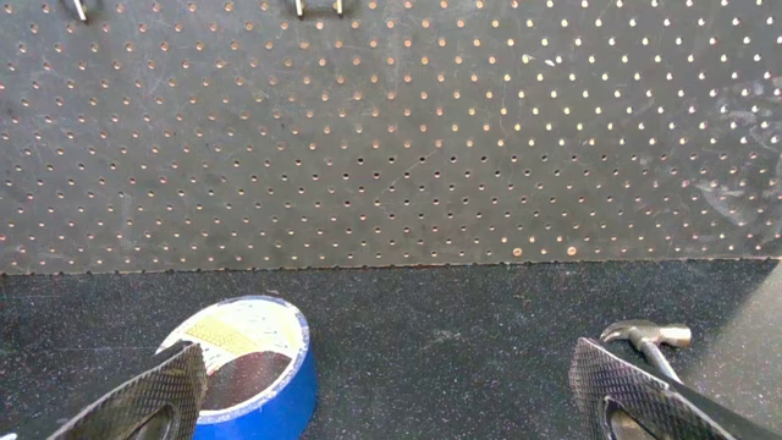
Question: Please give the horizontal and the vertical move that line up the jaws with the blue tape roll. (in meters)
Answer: The move is 0.064 meters left and 0.118 meters down.

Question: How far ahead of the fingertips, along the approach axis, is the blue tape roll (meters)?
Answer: I'd say 0.065 meters.

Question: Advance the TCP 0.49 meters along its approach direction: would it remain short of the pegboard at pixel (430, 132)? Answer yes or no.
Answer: no

